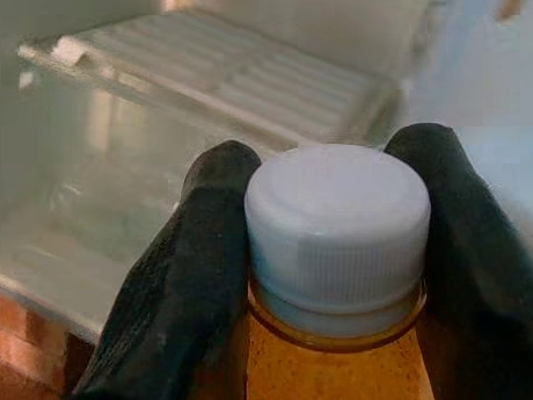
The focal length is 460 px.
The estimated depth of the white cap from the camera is 63 mm.
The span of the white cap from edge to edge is 26 mm.
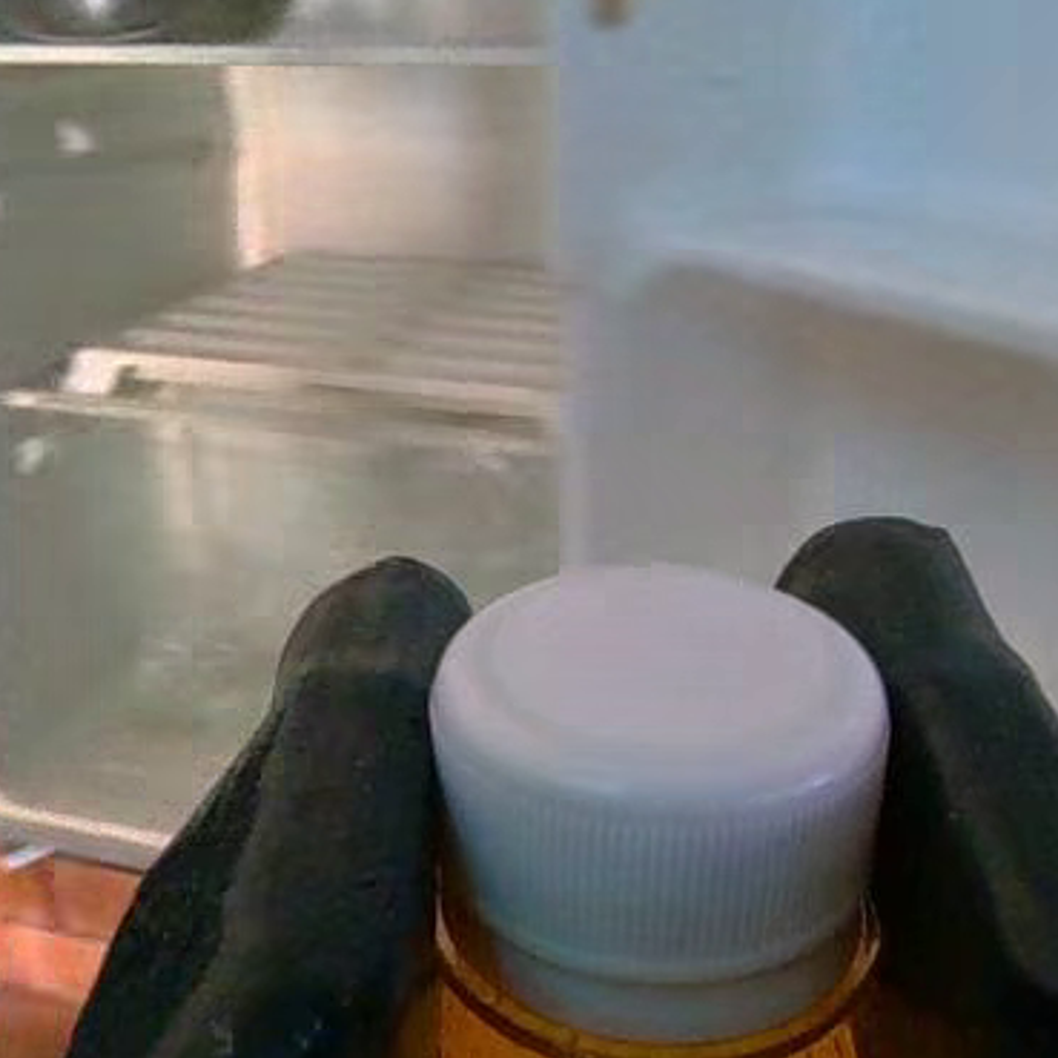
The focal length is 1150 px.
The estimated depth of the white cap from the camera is 64 mm.
